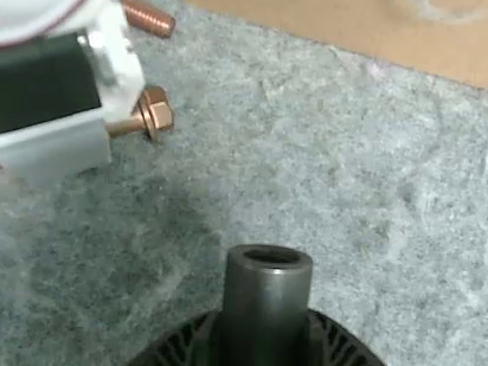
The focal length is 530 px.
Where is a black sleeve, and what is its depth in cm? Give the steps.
Location: (264, 289)
Endpoints: (212, 329), (308, 338)
Apparent size = √((308 - 212)² + (338 - 329)²) = 96 px
Actual size ≈ 2.1 cm
Distance from the camera = focal length × actual size / apparent size = 530 × 2.1 / 96 = 11.6 cm
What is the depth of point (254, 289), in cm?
10.6
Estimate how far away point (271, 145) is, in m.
0.195
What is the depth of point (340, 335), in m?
0.114
